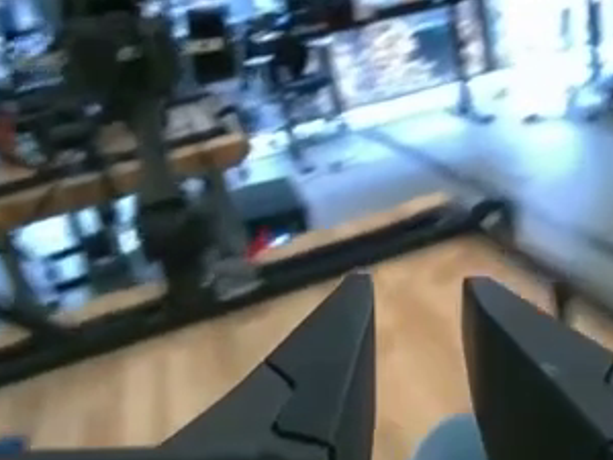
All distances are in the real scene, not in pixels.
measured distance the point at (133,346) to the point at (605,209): 94 inches
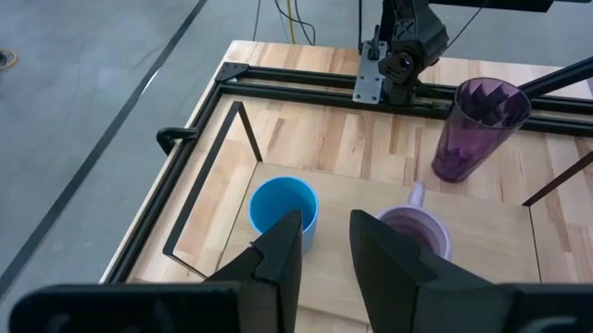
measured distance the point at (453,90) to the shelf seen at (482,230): 12 inches
